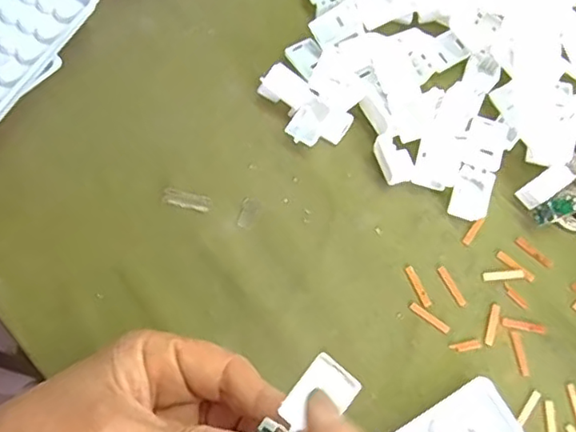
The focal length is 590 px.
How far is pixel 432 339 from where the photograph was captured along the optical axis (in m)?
0.297

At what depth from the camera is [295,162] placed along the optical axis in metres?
0.325

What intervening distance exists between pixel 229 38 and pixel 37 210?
0.149 meters

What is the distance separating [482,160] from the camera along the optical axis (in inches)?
12.69

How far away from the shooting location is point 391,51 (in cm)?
34.0

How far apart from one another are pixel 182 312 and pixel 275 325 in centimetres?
4.7

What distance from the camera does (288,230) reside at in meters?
0.309

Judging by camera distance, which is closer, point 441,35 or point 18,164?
point 18,164

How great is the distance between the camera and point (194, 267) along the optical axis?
299 mm

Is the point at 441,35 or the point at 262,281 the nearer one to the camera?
the point at 262,281

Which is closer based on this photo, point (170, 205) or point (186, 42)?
point (170, 205)

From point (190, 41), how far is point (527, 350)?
252 millimetres

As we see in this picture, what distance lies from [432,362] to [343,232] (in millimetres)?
79

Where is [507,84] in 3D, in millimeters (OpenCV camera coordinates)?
(123, -74, 334)

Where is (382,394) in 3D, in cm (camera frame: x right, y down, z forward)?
(4.6, 8.6, 28.6)

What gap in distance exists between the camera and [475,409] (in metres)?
0.280

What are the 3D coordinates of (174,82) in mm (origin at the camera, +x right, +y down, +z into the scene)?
(-66, -77, 338)

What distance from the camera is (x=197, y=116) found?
0.333 m

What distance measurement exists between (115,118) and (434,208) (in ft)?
0.597

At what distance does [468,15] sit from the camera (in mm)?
352
